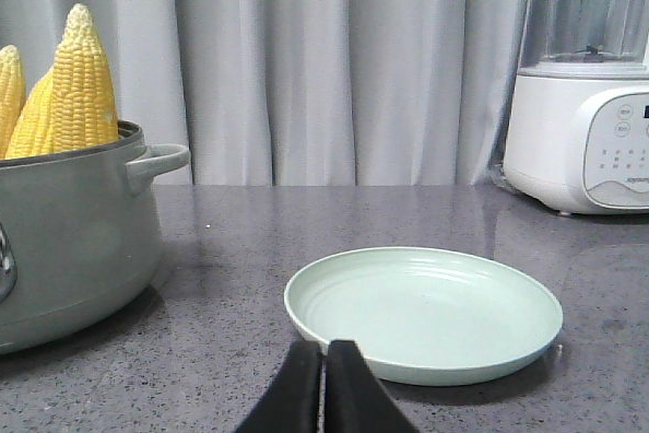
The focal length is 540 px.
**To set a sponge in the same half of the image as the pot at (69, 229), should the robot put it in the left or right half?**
Left

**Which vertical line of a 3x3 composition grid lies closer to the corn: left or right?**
Left

